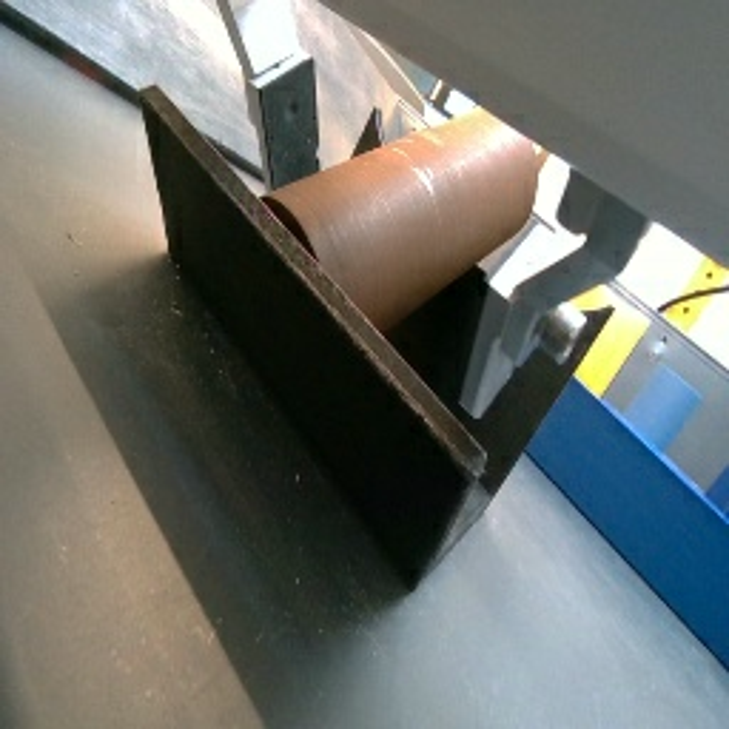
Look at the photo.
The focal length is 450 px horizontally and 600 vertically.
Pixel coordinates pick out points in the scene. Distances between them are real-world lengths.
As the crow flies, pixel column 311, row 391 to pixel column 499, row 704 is 3 inches.
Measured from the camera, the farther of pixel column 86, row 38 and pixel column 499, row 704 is pixel column 86, row 38.
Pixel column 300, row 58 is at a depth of 6 inches.
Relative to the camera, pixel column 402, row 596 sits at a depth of 4 inches.
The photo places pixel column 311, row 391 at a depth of 4 inches.
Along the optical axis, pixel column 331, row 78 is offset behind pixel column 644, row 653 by 12 inches.
